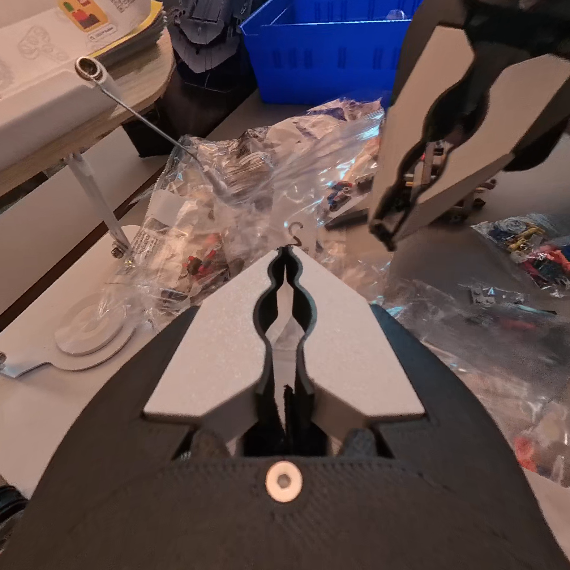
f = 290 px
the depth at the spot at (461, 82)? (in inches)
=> Its depth is about 5.4 inches.
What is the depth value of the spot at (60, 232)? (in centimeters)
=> I'd estimate 35.5 centimeters.
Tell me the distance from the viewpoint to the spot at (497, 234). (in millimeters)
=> 266 millimeters or so.
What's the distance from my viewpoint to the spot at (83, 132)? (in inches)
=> That's 6.3 inches.
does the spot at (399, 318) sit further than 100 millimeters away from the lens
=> yes
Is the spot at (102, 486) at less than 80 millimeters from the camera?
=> yes
